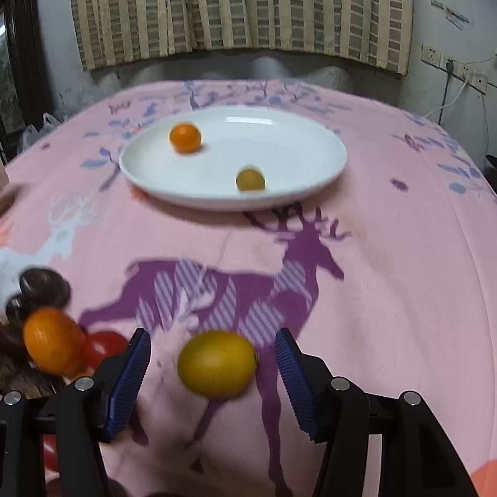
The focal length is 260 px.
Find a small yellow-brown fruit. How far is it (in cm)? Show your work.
Position in the image: (249, 180)
Edges: (235, 180), (264, 178)
Apparent size = √((264 − 235)² + (180 − 178)²) = 29 px
Real size ≈ 2.6 cm
Distance from the camera = focal length × real size ÷ apparent size = 260 × 2.6 ÷ 29 = 23.3 cm
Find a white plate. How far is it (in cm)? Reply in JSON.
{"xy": [296, 157], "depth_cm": 27.9}
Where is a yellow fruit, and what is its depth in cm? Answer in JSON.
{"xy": [217, 363], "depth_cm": 11.8}
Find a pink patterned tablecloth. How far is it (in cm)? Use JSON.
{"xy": [402, 275], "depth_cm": 16.8}
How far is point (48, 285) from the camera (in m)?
0.17
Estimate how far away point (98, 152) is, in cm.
35.2
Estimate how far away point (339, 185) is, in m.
0.25
